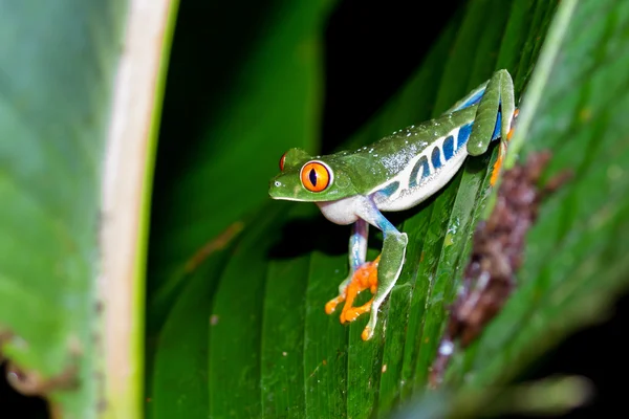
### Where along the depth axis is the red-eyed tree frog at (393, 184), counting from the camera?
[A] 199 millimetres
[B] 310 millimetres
[A]

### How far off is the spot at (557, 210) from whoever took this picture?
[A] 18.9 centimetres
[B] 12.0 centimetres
[B]

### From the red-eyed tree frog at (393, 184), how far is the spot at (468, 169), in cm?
1.6 centimetres

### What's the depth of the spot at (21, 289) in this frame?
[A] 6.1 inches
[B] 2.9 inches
[A]

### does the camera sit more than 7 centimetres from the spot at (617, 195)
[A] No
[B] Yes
[B]

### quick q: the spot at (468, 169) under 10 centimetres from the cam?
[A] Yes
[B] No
[B]

